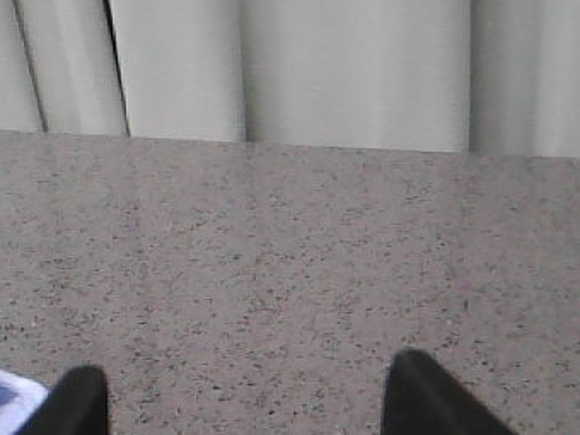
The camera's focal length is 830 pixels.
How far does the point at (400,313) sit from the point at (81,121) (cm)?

approximately 34.7 centimetres

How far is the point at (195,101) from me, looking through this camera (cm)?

approximately 63.9 centimetres

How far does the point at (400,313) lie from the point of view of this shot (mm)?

approximately 447 millimetres

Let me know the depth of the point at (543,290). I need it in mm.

approximately 460 millimetres

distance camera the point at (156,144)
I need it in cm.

approximately 64.8 centimetres

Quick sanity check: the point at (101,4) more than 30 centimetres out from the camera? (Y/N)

Y

